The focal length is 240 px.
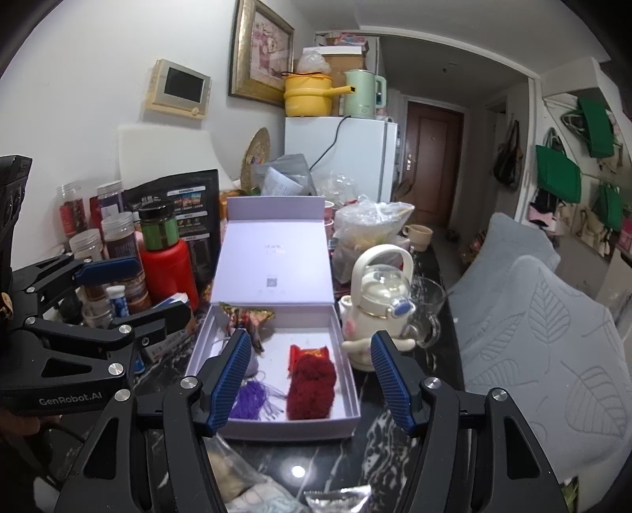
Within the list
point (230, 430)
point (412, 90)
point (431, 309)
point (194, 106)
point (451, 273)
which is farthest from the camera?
point (412, 90)

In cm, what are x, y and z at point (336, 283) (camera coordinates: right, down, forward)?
(6.0, 3.5, 57.9)

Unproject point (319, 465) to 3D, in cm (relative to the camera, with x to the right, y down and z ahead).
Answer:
(1.0, 23.9, 22.7)

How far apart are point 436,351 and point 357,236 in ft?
0.959

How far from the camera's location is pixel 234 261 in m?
0.464

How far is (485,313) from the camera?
0.601 metres

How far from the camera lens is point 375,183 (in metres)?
0.996

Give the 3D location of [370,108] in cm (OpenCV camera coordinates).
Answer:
(26.1, -70.5, 87.6)

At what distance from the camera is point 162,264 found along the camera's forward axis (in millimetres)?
372

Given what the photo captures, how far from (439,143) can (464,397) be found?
157.21 inches

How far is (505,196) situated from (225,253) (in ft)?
7.594

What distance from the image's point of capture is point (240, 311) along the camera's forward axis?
0.386 metres

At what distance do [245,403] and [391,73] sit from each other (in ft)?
10.730

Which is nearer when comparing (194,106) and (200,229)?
(200,229)

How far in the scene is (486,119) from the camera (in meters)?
2.032

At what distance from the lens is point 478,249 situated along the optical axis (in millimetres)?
1940

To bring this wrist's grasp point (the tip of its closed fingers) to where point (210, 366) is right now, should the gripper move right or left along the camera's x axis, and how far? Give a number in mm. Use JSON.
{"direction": "left", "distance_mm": 43}

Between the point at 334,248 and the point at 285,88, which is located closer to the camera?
the point at 334,248

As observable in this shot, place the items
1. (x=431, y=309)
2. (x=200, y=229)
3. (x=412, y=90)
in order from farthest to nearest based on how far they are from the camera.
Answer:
1. (x=412, y=90)
2. (x=200, y=229)
3. (x=431, y=309)

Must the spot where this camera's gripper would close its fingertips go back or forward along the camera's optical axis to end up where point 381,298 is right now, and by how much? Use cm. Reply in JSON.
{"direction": "forward", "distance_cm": 17.0}

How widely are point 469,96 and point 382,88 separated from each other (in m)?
2.410

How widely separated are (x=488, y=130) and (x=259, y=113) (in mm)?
2870

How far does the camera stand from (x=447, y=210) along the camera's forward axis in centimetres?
340.0

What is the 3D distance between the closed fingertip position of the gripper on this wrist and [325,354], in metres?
0.248

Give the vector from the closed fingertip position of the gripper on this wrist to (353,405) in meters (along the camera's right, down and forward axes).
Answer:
(0.051, 0.131, 0.133)

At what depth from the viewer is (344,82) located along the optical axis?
88.0cm

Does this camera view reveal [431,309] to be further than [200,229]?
No
